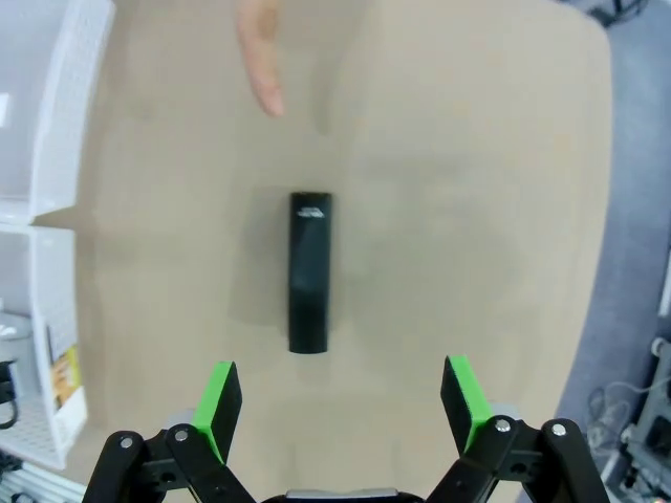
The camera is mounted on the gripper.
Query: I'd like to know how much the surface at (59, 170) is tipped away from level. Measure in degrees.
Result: 80
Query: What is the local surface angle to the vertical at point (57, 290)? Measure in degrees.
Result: 11
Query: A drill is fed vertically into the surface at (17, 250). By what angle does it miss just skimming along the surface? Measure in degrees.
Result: 89
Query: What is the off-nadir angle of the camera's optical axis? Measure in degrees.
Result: 9
